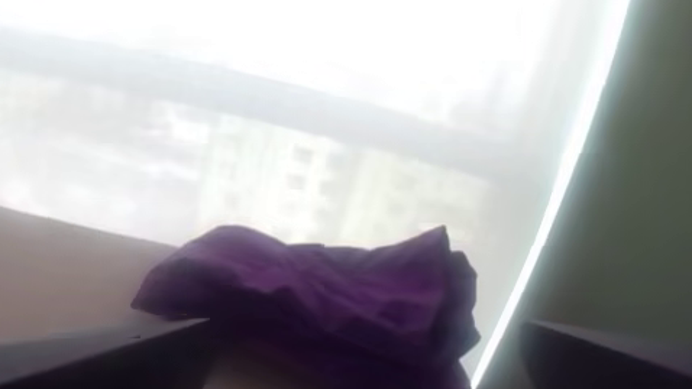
Prompt: The cloth at (329,302) — depth (metres)? Digits only.
Response: 0.38

Prompt: quick q: the surface at (543,140) farther from cam than the surface at (274,279)? Return a boolean.
Response: true

Prompt: how about the surface at (372,169), is it farther than 0.3 m from the camera
Return a boolean.
Response: true

Prompt: distance camera the surface at (378,180)
I need it in metres. Digits only.
Response: 0.80

